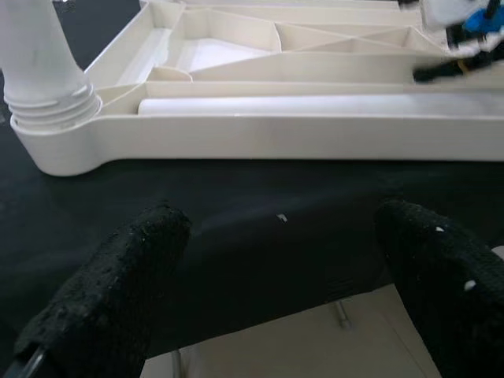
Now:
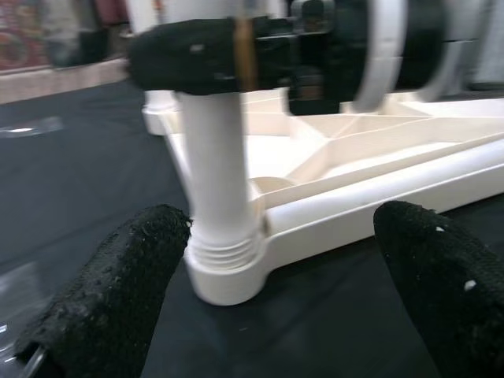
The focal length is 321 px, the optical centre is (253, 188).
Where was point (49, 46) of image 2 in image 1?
out of view
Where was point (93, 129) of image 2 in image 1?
out of view
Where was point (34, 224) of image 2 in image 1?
out of view
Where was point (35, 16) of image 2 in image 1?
out of view
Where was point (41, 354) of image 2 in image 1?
on the gripper
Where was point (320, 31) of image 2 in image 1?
out of view
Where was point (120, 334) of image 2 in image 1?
on the gripper
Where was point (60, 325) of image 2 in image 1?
on the gripper
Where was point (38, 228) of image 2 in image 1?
out of view
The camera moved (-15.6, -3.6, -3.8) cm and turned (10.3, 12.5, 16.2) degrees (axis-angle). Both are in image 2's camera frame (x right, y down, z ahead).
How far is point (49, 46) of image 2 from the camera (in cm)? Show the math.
Same point in image 1: out of view, so can't triangulate
Estimated depth ≈ 99.6 cm
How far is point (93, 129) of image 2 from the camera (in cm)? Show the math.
Same point in image 1: out of view, so can't triangulate
Estimated depth ≈ 54.4 cm
